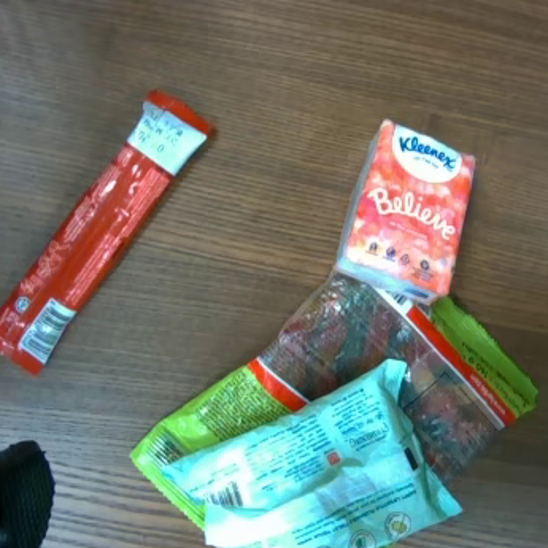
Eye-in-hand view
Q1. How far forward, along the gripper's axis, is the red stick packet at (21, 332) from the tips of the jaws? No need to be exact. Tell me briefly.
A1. Around 14 centimeters forward.

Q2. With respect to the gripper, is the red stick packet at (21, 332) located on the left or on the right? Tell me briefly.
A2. Easy: left.

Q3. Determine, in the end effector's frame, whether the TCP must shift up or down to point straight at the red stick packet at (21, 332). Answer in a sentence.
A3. It's down.

